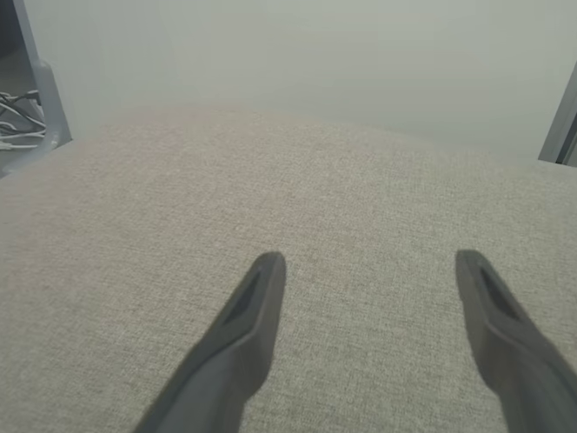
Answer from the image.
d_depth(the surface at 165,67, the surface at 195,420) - 76 cm.
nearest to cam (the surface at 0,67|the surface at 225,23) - The surface at 225,23.
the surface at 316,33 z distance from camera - 69 cm.
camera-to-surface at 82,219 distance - 29 cm.
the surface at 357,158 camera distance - 36 cm.
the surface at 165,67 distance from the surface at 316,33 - 29 cm.
